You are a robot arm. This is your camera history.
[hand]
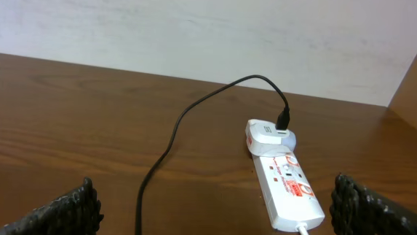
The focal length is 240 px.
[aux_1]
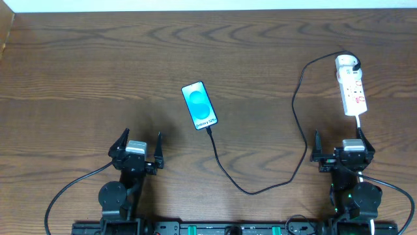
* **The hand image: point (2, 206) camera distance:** 10.2 inches
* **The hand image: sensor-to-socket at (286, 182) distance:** 12.1 inches
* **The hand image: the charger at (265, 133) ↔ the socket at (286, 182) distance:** 2.9 inches
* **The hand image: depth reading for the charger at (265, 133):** 13.5 inches
